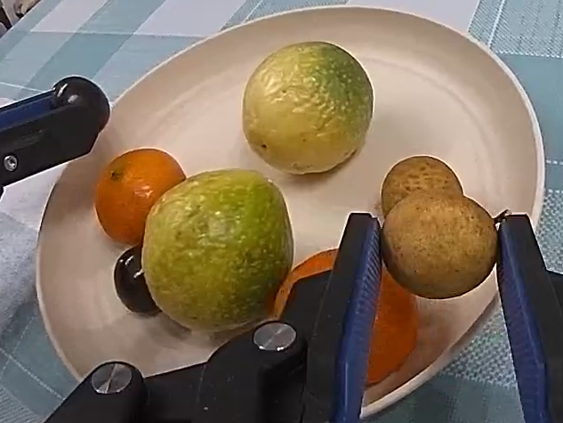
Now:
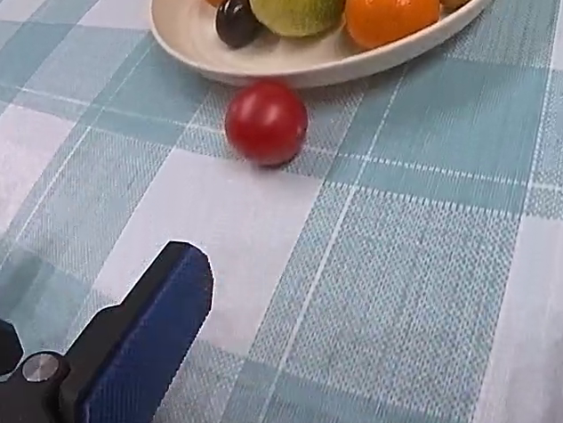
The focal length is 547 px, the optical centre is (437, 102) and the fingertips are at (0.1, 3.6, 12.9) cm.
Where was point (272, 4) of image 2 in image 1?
[169, 304]
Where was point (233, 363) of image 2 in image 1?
out of view
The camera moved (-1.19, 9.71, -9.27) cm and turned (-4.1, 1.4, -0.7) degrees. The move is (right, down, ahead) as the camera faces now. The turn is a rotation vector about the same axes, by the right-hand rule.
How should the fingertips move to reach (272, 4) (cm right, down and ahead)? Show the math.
In image 1: (169, 304)
Lens distortion: too large to triangulate
Estimated depth ≈ 24.6 cm
Right of the camera ≈ -7.7 cm
Down from the camera ≈ -4.6 cm
Offset = (right, down, depth) - fingertips = (-7.7, -4.6, 24.6) - (0.1, 3.6, 12.9) = (-7.8, -8.2, 11.7) cm
Would the fingertips close on that exact spot? no
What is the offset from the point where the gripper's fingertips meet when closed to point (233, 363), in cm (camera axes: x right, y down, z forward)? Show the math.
In image 1: out of view, so can't triangulate
Estimated depth ≈ 16.6 cm
Right of the camera ≈ -7.1 cm
Down from the camera ≈ 9.1 cm
Offset = (right, down, depth) - fingertips = (-7.1, 9.1, 16.6) - (0.1, 3.6, 12.9) = (-7.2, 5.5, 3.7) cm
Would the fingertips close on that exact spot? no
